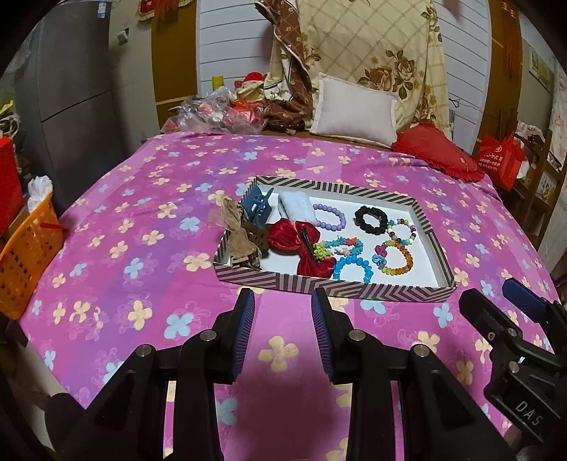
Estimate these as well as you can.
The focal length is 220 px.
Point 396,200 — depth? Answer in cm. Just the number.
39.8
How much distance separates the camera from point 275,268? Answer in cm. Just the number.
29.4
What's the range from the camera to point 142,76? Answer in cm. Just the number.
94.2
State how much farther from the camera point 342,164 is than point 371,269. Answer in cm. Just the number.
23.0
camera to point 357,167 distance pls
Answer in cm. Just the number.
52.0
